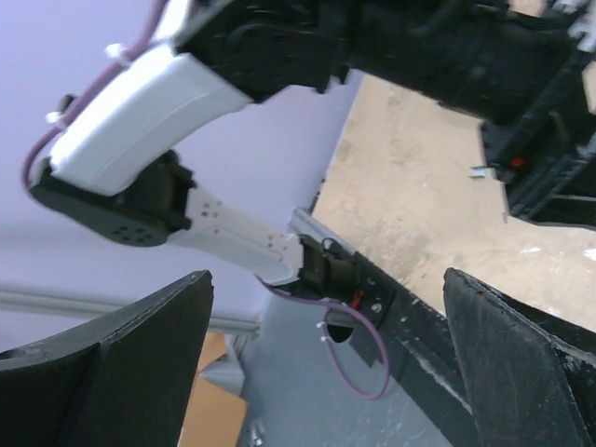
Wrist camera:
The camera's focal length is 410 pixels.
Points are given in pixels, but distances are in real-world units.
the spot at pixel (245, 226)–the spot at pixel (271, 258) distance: 57 millimeters
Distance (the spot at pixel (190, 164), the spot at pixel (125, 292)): 291 millimeters
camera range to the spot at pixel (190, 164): 801 millimeters
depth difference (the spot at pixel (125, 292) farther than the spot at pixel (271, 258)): 317 millimeters
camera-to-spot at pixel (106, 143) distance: 296 millimeters
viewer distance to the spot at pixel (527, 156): 230 millimeters
